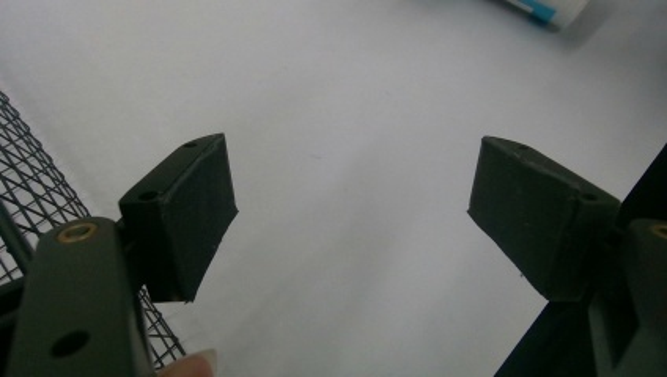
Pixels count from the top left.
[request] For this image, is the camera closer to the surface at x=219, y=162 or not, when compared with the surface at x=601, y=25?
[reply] yes
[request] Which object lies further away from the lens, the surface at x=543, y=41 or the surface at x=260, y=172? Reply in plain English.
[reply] Between the surface at x=543, y=41 and the surface at x=260, y=172, the object deeper in the scene is the surface at x=543, y=41.
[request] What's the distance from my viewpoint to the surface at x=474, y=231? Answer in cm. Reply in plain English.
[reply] The photo places the surface at x=474, y=231 at a depth of 17.8 cm.
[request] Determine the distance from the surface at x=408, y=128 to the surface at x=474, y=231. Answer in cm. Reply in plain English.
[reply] The 3D distance between the surface at x=408, y=128 and the surface at x=474, y=231 comes to 6.9 cm.
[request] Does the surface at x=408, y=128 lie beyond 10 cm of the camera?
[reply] yes
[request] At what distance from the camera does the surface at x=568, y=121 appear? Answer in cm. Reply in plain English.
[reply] From the viewpoint of this photo, the surface at x=568, y=121 is 21.2 cm away.
